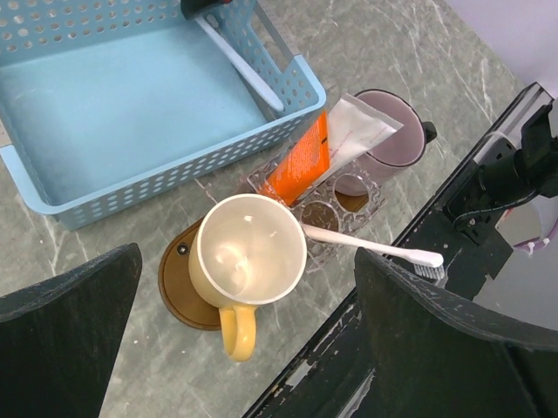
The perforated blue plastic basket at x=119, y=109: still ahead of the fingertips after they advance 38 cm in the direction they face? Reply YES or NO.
NO.
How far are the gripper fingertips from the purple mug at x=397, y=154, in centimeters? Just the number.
30.5
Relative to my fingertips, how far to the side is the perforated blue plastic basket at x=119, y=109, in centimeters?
left 15.0
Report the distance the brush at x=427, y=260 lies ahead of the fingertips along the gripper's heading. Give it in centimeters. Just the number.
4.6
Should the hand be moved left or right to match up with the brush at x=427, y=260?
right
